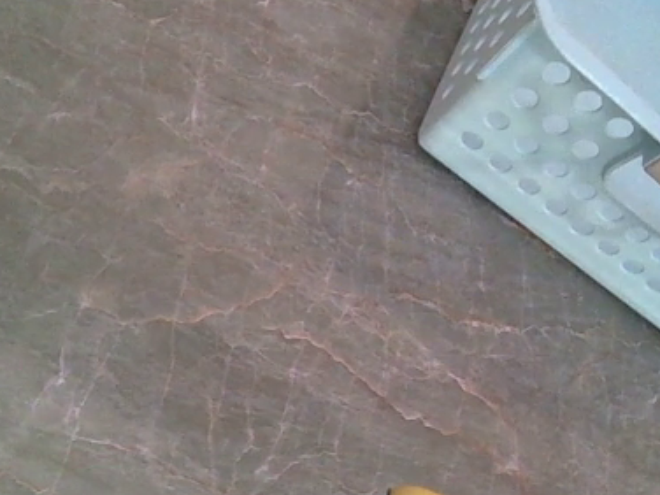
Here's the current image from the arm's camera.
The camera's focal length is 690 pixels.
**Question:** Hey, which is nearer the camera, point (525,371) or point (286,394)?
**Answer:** point (286,394)

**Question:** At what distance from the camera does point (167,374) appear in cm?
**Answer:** about 19.7 cm

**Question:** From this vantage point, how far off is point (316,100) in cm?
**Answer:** about 26.4 cm

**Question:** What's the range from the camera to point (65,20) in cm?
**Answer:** about 22.8 cm

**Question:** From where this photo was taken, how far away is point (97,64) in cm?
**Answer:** about 22.7 cm

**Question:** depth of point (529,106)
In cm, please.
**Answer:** about 23.2 cm

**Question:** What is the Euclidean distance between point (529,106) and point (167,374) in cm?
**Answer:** about 14.5 cm

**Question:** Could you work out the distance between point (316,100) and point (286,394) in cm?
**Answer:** about 11.3 cm

